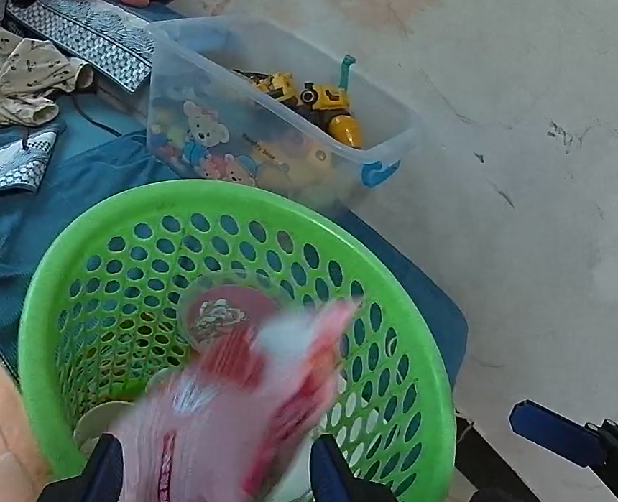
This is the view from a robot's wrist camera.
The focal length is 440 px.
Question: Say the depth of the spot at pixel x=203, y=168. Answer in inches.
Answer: 29.0 in

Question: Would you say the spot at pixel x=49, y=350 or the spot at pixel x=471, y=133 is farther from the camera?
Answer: the spot at pixel x=471, y=133

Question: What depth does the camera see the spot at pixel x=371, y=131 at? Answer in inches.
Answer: 32.3 in

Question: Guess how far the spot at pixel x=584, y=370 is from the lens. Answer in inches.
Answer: 30.9 in

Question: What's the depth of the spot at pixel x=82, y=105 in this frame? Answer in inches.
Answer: 32.4 in

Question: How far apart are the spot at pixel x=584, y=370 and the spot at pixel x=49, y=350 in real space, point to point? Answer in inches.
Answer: 37.7 in

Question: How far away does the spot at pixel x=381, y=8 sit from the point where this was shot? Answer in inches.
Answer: 29.0 in

